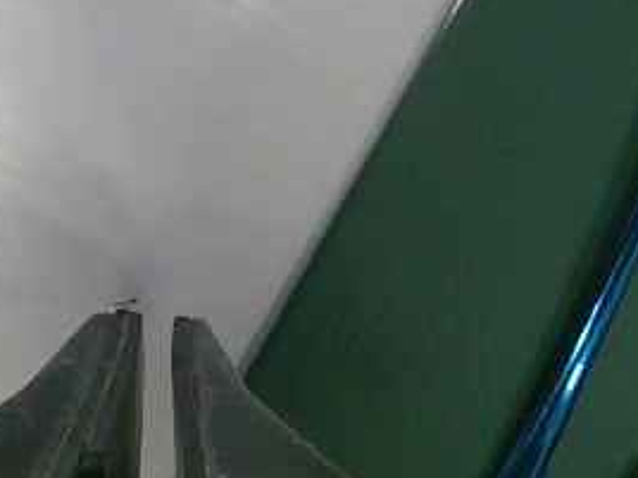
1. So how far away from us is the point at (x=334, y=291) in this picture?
Approximately 0.163 meters.
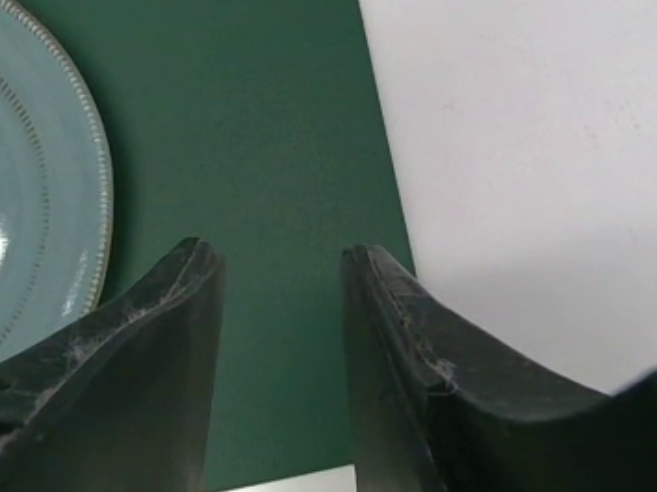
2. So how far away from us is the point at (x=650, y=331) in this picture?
Approximately 0.318 meters.
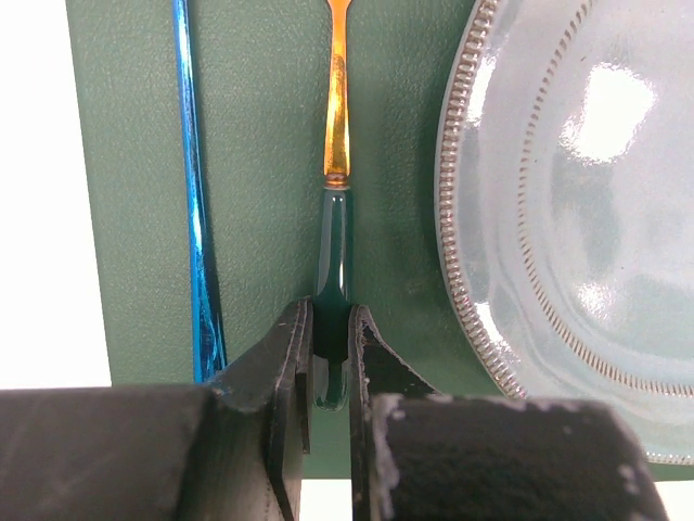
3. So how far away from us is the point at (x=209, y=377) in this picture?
Approximately 0.156 meters.
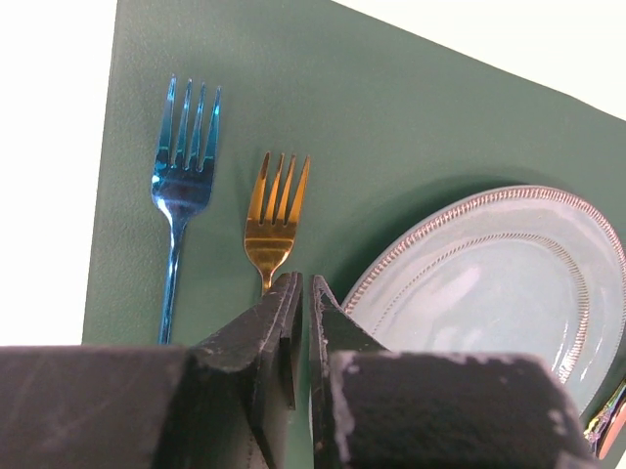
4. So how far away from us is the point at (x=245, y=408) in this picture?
Approximately 0.053 meters.
